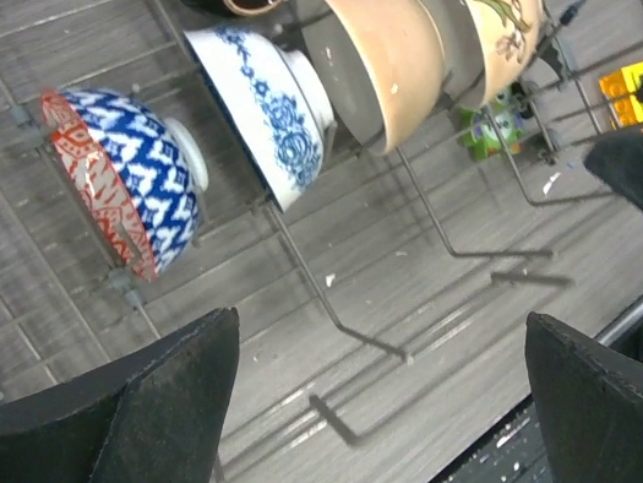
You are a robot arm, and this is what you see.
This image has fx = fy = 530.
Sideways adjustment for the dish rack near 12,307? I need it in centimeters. 24 centimeters to the left
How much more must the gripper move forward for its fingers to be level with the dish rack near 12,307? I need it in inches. 4 inches
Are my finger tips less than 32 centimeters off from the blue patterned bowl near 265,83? yes
